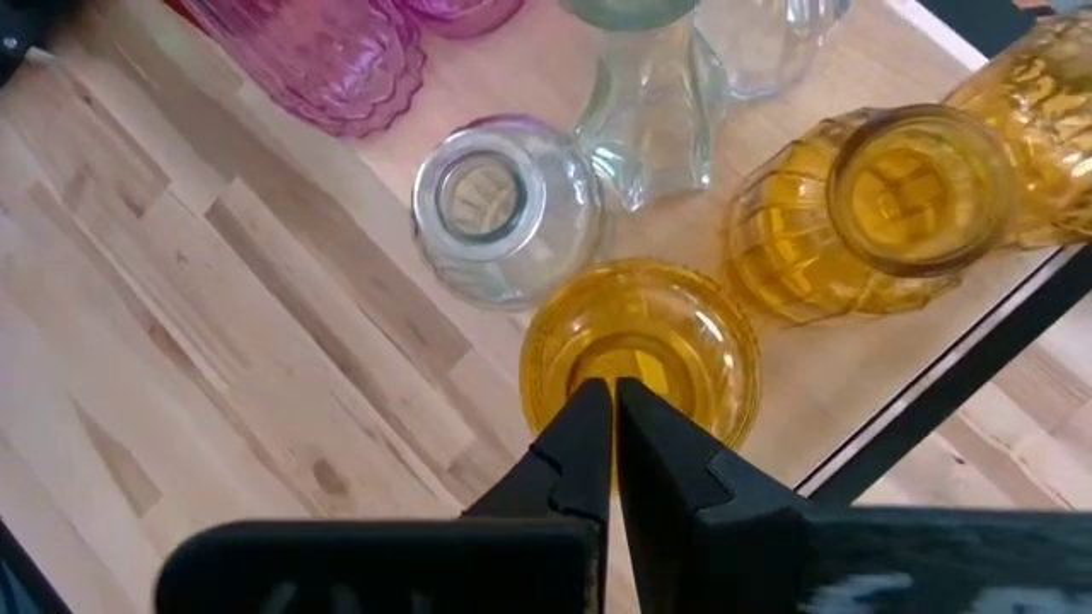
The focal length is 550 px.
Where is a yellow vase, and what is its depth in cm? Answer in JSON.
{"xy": [874, 207], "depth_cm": 12.1}
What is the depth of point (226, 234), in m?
0.431
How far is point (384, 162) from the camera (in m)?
0.253
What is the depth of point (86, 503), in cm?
45.2
